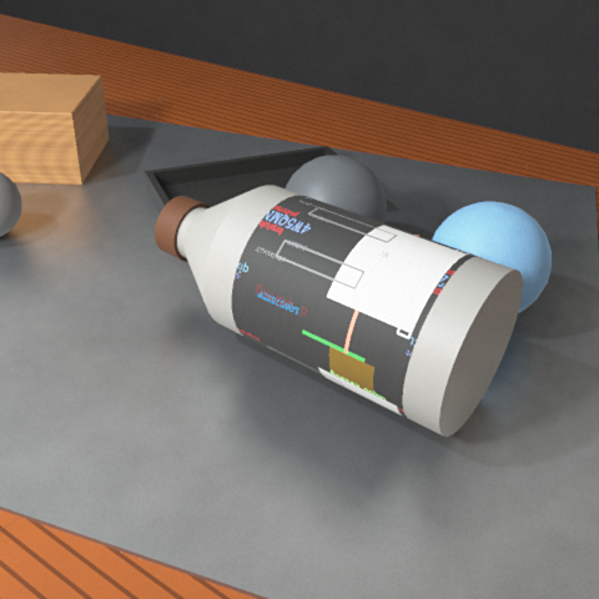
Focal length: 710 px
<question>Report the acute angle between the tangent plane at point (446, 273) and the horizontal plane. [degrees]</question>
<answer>13 deg</answer>
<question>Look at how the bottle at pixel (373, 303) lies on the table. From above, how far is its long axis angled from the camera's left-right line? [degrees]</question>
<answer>36 deg</answer>
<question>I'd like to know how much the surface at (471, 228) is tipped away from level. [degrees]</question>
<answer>37 deg</answer>
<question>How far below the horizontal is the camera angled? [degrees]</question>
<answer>34 deg</answer>
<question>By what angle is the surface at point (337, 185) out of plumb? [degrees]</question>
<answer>51 deg</answer>
